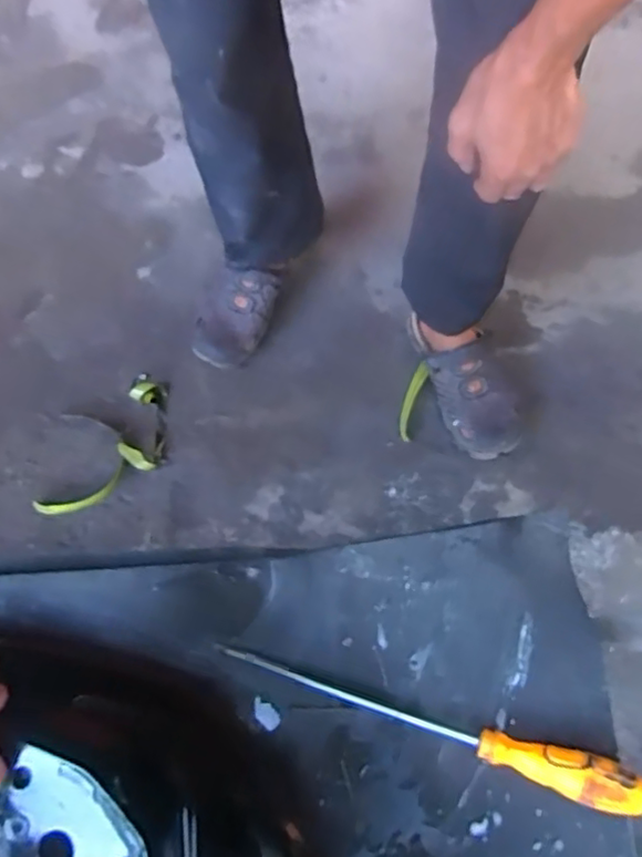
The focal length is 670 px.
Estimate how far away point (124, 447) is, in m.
0.931
